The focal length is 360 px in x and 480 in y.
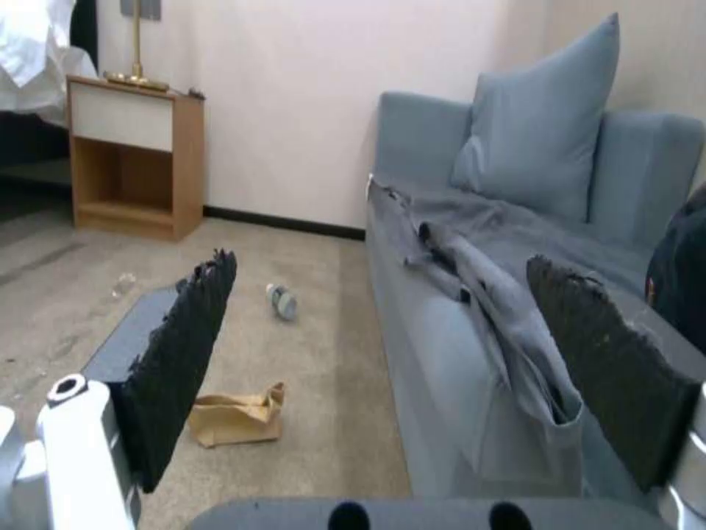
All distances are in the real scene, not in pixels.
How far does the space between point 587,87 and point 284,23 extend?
127.9cm

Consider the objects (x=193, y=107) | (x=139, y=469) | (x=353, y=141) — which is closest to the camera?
(x=139, y=469)

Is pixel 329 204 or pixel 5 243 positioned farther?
pixel 329 204

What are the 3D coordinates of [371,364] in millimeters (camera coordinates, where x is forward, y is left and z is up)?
(964, -48, -197)

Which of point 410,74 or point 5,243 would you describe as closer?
point 5,243

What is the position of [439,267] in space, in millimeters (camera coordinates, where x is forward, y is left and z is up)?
(535, -129, -1)

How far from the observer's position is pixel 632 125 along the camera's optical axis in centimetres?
101.4

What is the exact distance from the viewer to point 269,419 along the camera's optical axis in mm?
669

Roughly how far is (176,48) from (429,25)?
3.960ft

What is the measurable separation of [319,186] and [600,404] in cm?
179.6

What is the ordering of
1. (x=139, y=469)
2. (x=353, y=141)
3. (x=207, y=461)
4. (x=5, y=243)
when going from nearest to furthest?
(x=139, y=469), (x=207, y=461), (x=5, y=243), (x=353, y=141)

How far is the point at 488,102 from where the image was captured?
148.9 centimetres

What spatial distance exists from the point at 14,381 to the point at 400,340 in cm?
77.0

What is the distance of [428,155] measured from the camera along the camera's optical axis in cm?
165.0

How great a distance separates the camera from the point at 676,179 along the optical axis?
95.3cm

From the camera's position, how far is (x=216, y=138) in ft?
5.770

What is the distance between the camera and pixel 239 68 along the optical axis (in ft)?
5.588

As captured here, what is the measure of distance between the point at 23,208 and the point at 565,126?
212.7cm

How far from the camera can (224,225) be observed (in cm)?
175.7

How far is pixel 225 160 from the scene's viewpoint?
5.851 ft

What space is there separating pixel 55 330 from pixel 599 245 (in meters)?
1.336

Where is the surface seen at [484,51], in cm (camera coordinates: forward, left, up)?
(173.2, -64.0, 79.1)

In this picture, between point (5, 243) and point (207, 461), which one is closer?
point (207, 461)
